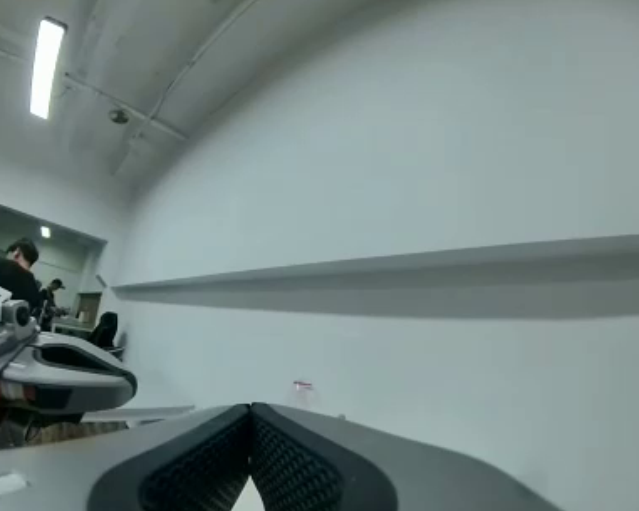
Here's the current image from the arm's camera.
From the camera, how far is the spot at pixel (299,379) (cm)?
93.3
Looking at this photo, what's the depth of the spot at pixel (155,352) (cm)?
172.2
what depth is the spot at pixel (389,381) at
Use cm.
75.7
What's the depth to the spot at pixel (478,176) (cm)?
67.4
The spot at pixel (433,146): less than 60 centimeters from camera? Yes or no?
No.
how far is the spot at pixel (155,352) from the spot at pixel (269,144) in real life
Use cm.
184.1
